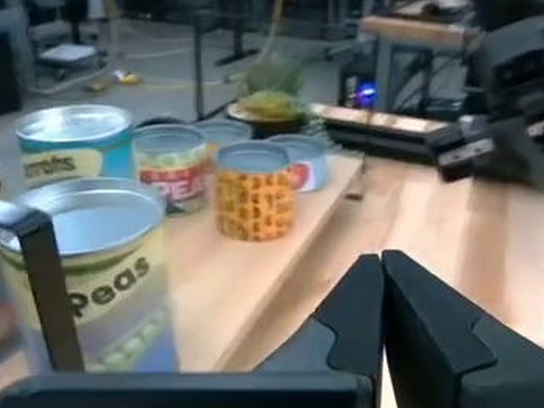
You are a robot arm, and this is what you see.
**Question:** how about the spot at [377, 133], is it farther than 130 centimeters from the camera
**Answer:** No

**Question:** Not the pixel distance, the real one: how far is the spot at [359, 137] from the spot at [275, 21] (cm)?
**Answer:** Roughly 321.2 centimeters.

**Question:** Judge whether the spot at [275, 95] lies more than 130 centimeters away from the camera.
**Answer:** No

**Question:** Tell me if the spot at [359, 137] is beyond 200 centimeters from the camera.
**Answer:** No

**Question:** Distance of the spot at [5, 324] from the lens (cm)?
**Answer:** 27.8 centimeters from the camera.

